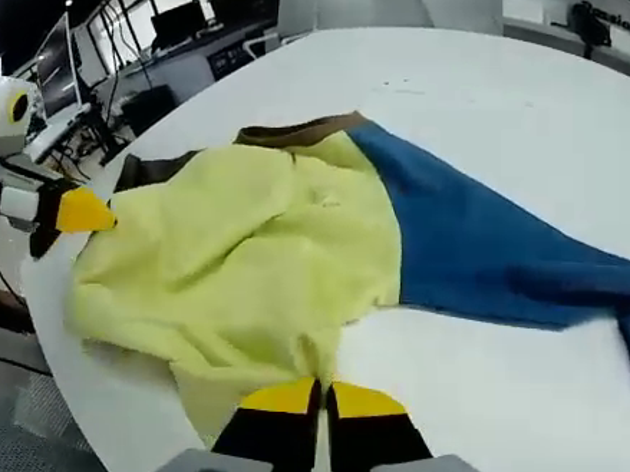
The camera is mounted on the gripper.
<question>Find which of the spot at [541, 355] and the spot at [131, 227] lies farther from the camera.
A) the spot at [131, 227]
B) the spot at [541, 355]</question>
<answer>A</answer>
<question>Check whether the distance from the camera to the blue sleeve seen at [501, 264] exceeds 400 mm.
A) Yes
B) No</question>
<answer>B</answer>
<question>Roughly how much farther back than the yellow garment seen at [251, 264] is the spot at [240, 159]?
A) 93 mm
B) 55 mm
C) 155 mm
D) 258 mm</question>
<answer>A</answer>
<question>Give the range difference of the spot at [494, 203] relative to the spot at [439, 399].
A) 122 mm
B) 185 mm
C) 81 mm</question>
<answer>C</answer>
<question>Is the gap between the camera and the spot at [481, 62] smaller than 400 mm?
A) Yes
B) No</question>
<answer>B</answer>
